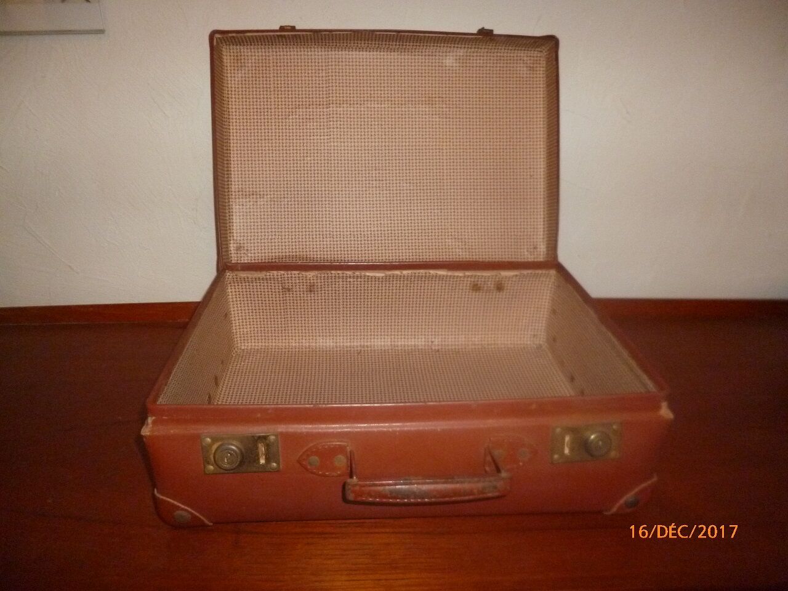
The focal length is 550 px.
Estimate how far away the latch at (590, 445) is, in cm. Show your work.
Edges: (551, 445), (620, 440)
Real span ≈ 6.5 cm
Apparent span = √((620 − 551)² + (445 − 440)²) = 69 px
Depth = focal length × real span ÷ apparent span = 550 × 6.5 ÷ 69 = 51.8 cm
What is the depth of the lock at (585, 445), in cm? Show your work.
Edges: (551, 445), (620, 440)
Real span ≈ 6.5 cm
Apparent span = √((620 − 551)² + (445 − 440)²) = 69 px
Depth = focal length × real span ÷ apparent span = 550 × 6.5 ÷ 69 = 51.8 cm
